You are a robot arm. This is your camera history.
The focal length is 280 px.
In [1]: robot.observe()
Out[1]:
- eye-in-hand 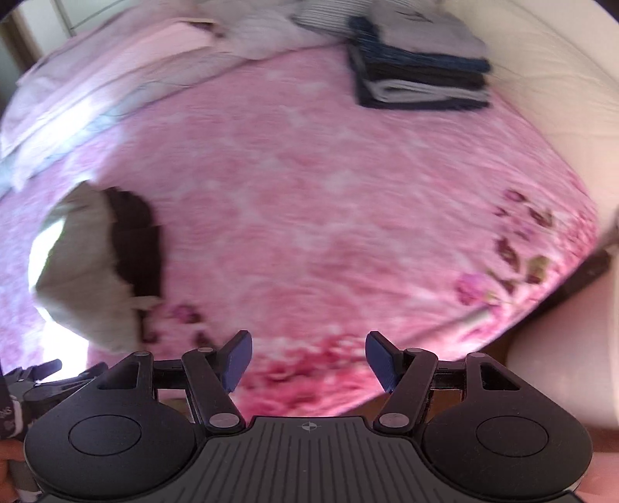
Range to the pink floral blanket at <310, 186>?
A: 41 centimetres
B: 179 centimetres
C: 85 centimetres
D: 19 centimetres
A
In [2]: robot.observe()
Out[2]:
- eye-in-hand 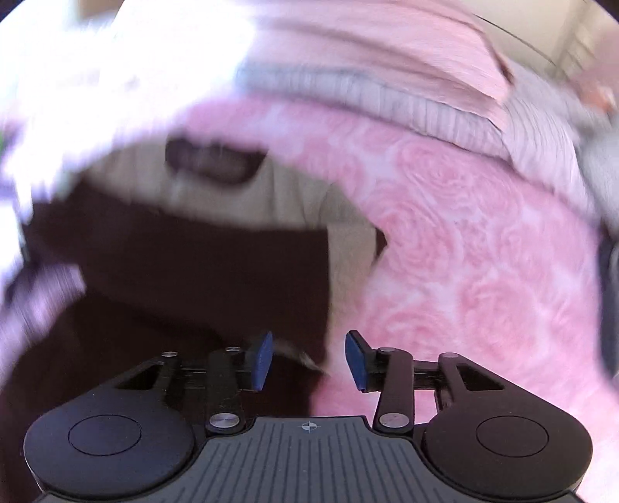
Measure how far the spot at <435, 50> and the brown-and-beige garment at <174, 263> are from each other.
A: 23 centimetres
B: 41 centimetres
B
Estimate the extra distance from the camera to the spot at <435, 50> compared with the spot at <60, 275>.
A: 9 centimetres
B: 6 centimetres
B
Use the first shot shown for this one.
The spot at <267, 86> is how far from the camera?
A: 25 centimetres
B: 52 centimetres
B
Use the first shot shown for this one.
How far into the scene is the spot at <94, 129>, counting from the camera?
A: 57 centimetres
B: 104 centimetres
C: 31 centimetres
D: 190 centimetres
A
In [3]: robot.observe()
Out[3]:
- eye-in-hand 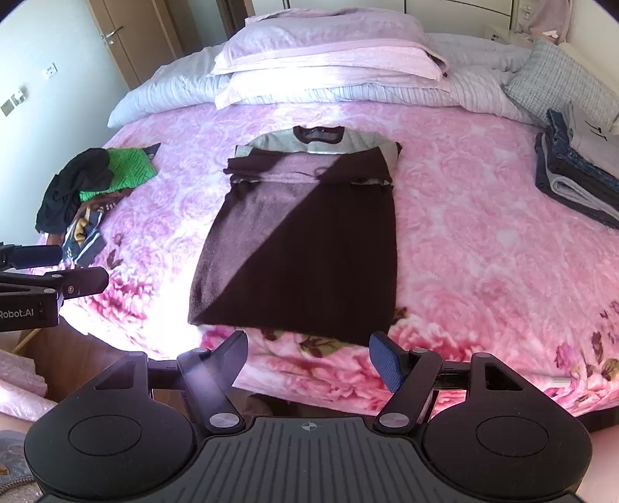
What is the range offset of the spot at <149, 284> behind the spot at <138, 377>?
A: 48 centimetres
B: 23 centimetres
A
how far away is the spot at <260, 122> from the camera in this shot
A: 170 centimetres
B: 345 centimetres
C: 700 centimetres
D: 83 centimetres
D
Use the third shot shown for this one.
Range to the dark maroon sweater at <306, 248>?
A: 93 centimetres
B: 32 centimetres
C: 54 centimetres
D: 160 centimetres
C
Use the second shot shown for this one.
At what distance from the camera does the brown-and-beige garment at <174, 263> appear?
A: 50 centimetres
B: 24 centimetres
B
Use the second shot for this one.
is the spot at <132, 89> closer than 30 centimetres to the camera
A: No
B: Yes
A
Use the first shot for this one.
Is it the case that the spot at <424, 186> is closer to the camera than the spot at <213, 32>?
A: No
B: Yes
B
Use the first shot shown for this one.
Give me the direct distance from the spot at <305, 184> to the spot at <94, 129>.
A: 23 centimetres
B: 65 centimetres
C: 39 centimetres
B
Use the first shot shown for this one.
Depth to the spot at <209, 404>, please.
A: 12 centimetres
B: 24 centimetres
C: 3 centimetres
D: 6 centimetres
D
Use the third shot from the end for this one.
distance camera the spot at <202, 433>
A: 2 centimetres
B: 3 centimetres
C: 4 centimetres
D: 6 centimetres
D
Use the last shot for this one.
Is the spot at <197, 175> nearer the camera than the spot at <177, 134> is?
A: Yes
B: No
A
